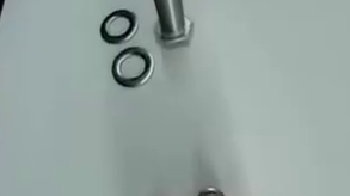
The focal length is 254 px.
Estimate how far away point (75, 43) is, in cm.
21.1
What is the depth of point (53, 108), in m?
0.19
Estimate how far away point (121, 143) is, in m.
0.18
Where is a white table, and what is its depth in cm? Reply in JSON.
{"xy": [342, 73], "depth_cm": 20.1}
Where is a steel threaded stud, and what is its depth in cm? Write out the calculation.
Pixel: (170, 10)
Edges: (155, 10), (183, 4)
Size in the image = sqrt((183 - 155)^2 + (10 - 4)^2) = 29 px
Physical size: about 2.0 cm
Depth = focal length * physical size / size in the image = 254 * 2.0 / 29 = 17.5 cm
